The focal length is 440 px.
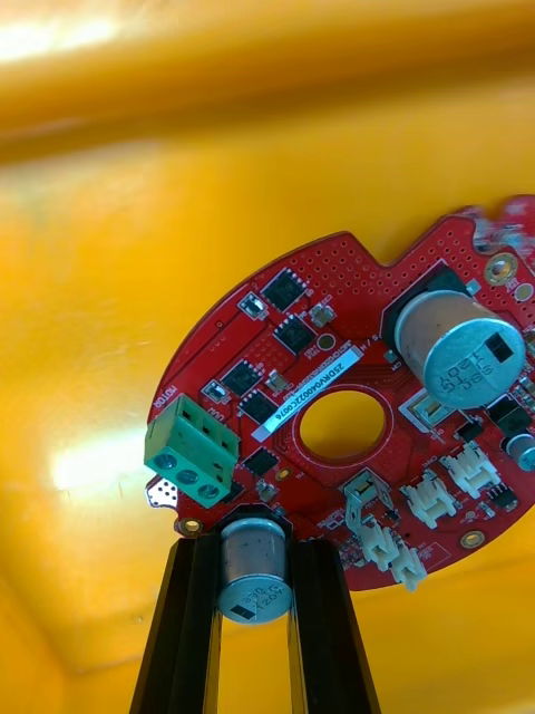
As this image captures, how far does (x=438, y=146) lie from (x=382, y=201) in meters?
0.025

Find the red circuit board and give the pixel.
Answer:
(334, 334)

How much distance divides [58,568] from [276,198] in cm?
19.8

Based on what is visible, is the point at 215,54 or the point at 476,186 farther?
the point at 476,186

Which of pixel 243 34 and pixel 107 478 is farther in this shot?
pixel 107 478

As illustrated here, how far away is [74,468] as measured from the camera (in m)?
0.185

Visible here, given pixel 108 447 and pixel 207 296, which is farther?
pixel 108 447

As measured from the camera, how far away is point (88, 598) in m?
0.222

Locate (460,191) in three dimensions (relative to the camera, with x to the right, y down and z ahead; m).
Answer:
(0.072, -0.055, 0.154)

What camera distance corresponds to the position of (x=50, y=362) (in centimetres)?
16.1

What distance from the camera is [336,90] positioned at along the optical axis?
13.5cm

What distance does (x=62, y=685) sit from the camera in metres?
0.234

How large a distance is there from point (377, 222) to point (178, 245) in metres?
0.070

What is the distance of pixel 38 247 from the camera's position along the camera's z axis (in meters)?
0.142

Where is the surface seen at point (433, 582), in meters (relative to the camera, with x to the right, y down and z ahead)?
(0.106, 0.142, 0.260)

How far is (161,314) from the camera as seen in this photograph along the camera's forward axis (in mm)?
159

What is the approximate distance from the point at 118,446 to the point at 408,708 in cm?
20.0

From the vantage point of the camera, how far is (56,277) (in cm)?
14.8
